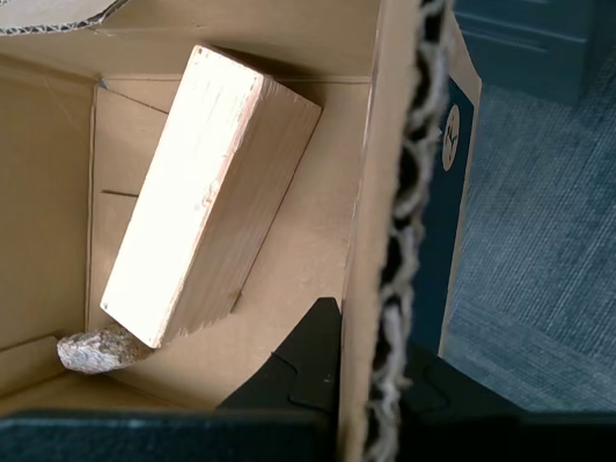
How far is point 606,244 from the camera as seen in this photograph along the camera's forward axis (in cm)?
23.1

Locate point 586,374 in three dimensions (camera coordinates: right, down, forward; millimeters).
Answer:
(146, 75, 234)

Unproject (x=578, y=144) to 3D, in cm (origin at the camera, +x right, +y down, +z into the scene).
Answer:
(14.2, -4.6, 23.8)

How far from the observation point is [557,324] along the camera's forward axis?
0.786ft

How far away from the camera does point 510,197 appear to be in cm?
25.3

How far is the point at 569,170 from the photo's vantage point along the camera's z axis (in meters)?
0.239

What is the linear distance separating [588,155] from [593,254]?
0.052 metres

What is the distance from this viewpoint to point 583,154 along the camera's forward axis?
237 millimetres

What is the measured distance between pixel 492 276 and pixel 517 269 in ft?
0.044

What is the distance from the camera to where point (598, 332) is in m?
0.232

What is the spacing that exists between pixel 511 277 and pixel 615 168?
0.248 ft

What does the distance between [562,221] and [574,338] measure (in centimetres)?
6.2

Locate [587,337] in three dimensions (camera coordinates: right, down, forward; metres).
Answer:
(0.146, 0.056, 0.234)

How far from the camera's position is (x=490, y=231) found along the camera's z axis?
0.843 ft

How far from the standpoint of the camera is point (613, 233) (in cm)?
23.0

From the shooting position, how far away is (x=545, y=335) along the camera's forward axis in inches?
9.53

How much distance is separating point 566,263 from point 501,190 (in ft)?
0.169
